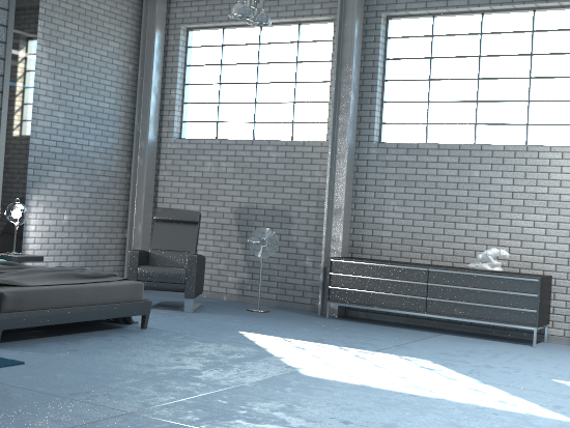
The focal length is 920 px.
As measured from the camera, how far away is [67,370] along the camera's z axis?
6059 millimetres

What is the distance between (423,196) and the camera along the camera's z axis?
1036cm

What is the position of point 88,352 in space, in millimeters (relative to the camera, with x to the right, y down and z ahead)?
(-1468, 1040, 6809)

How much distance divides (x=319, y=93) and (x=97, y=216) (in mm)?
3163

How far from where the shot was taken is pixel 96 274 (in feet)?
26.8

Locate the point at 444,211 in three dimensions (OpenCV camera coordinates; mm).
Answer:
(1725, -27, 10254)

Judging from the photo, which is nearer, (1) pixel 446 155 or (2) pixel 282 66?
(1) pixel 446 155

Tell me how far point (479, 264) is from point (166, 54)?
499 centimetres

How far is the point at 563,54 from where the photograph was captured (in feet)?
32.5

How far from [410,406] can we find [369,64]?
18.6 ft

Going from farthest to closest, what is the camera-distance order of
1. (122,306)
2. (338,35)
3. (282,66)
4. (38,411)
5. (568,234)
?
(282,66) → (338,35) → (568,234) → (122,306) → (38,411)

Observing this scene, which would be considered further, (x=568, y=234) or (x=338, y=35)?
(x=338, y=35)

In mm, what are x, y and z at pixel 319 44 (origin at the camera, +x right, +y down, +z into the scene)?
(419, -2073, 11225)

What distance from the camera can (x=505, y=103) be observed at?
10.2 metres

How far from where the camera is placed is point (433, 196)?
1031cm

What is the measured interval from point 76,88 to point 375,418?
6.85 m

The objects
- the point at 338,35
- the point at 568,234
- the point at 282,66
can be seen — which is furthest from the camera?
the point at 282,66

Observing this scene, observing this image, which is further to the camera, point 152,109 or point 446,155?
point 152,109

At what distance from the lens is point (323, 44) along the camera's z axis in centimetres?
1120

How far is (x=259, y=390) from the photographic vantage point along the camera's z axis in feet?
19.5

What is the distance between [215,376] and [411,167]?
4.84m

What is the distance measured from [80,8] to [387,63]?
3.73 meters

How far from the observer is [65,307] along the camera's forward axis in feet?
24.1
